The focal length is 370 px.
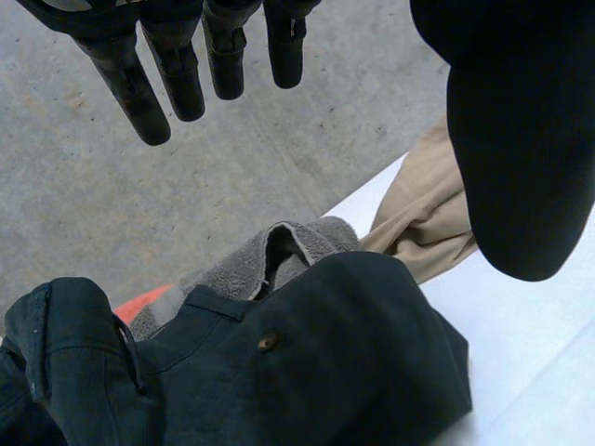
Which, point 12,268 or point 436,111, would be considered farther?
point 436,111

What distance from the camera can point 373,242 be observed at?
403mm

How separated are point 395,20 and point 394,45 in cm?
4.7

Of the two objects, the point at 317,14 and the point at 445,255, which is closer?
the point at 445,255

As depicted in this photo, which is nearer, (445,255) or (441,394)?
(441,394)

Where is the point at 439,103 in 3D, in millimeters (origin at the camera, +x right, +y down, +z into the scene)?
(318, -277, 820)

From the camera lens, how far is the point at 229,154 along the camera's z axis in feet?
2.22

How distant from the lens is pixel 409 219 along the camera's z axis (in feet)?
1.27

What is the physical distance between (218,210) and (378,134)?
1.223 feet

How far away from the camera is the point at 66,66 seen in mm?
572

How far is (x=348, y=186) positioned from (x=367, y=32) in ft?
1.03

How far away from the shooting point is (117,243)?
2.083ft

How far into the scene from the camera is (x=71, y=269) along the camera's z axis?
24.33 inches

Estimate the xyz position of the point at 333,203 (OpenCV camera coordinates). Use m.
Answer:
(0.072, -0.048, 0.759)

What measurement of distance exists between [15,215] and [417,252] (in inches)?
24.14

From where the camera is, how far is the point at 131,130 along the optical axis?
61.8 cm

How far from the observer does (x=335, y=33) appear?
715 mm
